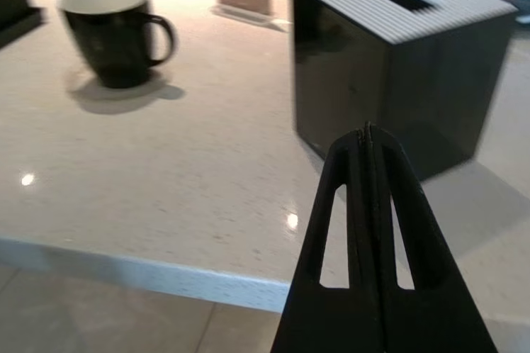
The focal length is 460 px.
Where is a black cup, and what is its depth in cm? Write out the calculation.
Location: (113, 38)
Endpoints: (81, 54), (151, 8)
Size in pixels = sqrt((151 - 81)^2 + (54 - 8)^2) = 84 px
True size ≈ 8.7 cm
Distance from the camera = focal length * true size / size in pixels = 460 * 8.7 / 84 = 47.6 cm
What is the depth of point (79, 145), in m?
0.436
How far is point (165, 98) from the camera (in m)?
0.499
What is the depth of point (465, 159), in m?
0.414
